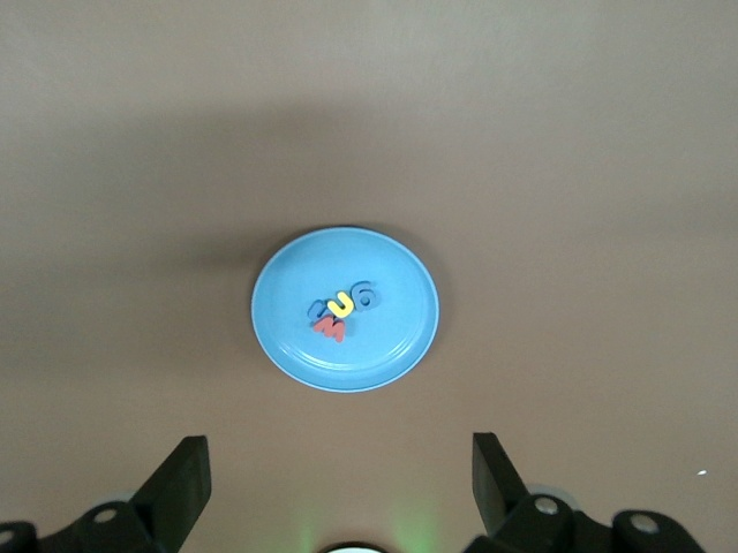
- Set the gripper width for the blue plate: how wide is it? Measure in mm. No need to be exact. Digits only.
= 199
